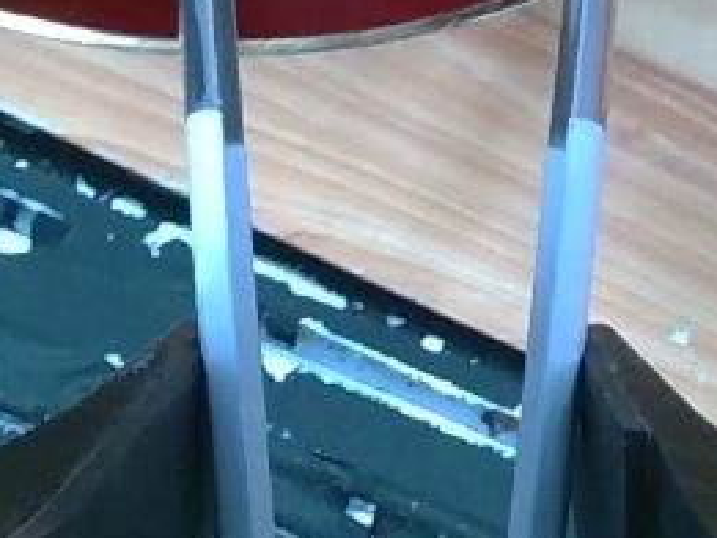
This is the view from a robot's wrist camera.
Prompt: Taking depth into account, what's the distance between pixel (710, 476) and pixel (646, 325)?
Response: 160 mm

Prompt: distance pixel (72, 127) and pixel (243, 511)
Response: 135 mm

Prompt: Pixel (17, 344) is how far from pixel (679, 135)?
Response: 152 mm

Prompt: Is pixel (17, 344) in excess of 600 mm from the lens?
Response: no

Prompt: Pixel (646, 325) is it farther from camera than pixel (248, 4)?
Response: yes

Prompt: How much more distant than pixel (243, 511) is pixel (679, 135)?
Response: 99 mm

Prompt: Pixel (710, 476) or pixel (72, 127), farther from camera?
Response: pixel (72, 127)

